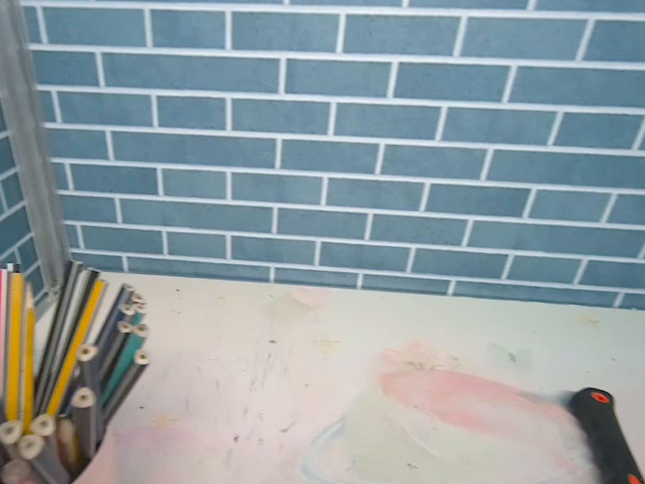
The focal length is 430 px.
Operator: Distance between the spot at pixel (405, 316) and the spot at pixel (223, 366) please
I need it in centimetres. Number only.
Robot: 22.2
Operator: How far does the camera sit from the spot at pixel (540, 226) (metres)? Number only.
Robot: 0.592
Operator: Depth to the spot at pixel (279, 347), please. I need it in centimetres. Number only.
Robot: 43.6
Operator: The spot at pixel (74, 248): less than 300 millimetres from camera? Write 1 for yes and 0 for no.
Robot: 0
